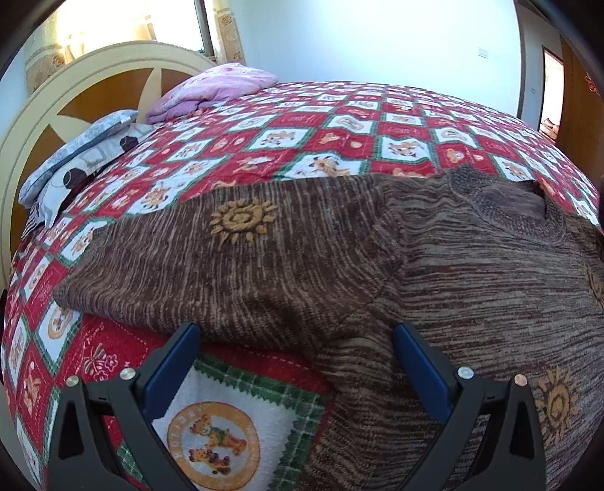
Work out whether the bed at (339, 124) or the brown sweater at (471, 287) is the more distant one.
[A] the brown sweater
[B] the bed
B
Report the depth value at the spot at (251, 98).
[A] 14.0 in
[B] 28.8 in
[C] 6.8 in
B
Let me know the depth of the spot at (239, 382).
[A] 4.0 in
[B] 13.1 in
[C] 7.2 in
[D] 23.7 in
A
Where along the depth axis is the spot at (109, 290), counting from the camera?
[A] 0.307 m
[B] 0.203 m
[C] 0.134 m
C
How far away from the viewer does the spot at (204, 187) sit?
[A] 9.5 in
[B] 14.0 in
A
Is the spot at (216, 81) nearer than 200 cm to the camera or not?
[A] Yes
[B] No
A
